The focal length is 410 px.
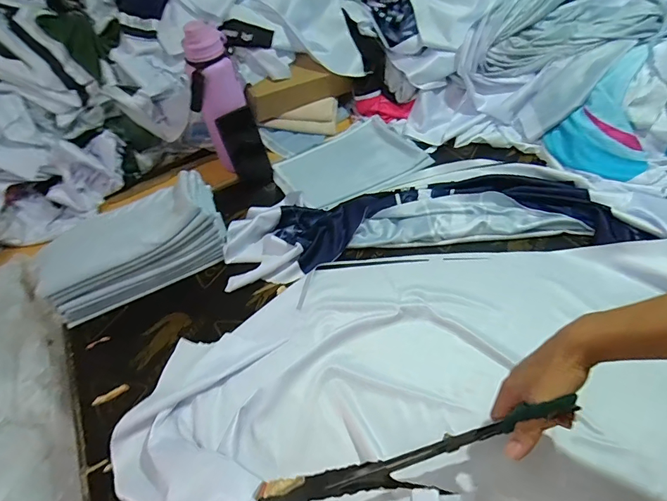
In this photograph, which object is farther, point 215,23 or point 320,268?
point 215,23

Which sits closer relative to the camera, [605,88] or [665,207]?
[665,207]

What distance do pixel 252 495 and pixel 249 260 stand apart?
1.238ft

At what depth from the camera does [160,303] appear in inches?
27.84

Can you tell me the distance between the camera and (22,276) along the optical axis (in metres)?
0.750

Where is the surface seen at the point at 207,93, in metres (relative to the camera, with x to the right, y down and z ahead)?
(-0.235, -0.294, 0.767)

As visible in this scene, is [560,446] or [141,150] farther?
[141,150]

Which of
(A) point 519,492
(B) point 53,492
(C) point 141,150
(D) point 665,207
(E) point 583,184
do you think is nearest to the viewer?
(A) point 519,492

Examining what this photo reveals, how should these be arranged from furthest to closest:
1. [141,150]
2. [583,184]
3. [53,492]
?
[141,150], [583,184], [53,492]

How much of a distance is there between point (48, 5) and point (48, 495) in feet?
2.838

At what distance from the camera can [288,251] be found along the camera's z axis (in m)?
0.721

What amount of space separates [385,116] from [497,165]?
28.9cm

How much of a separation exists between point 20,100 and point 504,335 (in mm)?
942

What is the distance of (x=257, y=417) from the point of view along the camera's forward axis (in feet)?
1.826

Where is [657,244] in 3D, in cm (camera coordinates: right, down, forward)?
(50.6, -0.9, 64.0)

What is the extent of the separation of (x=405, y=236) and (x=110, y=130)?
61.5cm

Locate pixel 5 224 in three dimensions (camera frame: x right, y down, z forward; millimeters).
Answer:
(-638, -50, 797)

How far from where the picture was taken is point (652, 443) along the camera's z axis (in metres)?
0.497

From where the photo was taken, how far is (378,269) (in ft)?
2.355

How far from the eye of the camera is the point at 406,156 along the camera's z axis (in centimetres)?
89.3

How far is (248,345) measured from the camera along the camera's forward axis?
63.2cm

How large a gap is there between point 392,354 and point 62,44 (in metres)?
0.801

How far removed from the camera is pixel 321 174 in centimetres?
85.4
